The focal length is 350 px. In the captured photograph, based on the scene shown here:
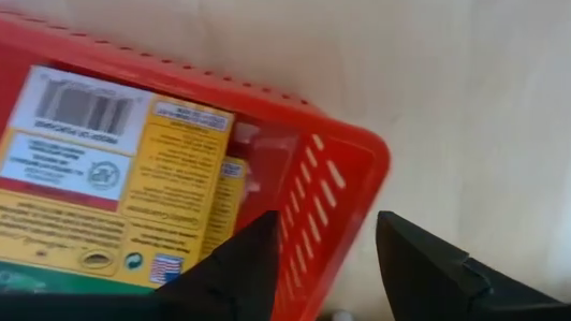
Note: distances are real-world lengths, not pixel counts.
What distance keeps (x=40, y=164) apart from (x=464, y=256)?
12.4 cm

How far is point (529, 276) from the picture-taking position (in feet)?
0.58

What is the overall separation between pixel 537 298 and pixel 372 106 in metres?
0.09

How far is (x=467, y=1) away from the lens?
4.71 inches

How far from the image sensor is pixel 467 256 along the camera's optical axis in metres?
0.07

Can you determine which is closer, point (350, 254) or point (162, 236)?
point (162, 236)

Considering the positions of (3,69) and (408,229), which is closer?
(408,229)

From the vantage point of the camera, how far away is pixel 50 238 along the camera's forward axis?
11.0 cm

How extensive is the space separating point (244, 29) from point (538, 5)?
104mm

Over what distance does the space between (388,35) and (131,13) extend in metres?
0.09

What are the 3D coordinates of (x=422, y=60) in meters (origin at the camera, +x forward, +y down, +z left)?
(0.129, -0.037, -0.051)

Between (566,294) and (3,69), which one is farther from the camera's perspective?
(566,294)

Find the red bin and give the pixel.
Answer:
(324,186)

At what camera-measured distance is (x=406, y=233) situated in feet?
0.28

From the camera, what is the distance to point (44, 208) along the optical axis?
0.362 feet

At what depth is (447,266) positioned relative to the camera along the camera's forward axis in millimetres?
68

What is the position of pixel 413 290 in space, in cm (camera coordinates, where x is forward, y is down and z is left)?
(7.8, 3.0, -2.9)

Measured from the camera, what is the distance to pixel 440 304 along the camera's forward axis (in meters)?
0.07
